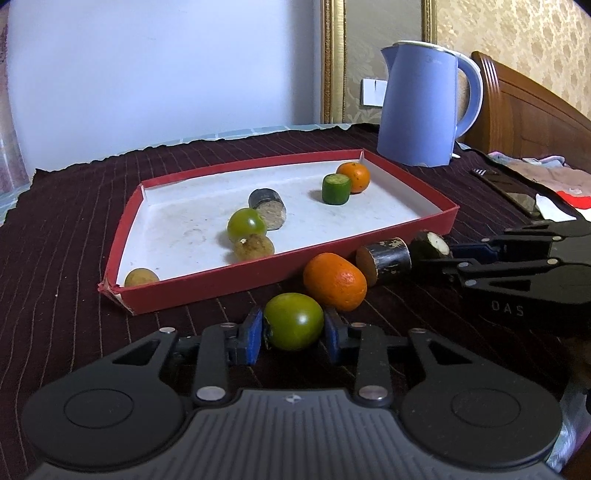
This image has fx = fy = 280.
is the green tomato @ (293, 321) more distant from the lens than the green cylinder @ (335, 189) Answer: Nope
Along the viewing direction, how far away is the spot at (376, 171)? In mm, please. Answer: 365 mm
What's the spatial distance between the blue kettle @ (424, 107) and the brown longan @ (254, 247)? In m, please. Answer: 0.39 m
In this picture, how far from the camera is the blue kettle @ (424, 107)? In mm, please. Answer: 390 mm
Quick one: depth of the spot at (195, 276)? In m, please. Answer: 0.17 m
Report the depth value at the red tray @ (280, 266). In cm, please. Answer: 19 cm
